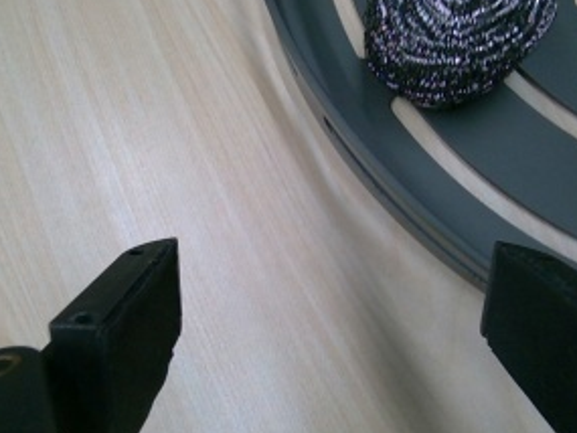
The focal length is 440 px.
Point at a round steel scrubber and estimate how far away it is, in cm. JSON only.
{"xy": [448, 37], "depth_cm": 13.7}
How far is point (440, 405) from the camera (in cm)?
16.2
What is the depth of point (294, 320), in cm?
17.3
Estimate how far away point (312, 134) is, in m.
0.181
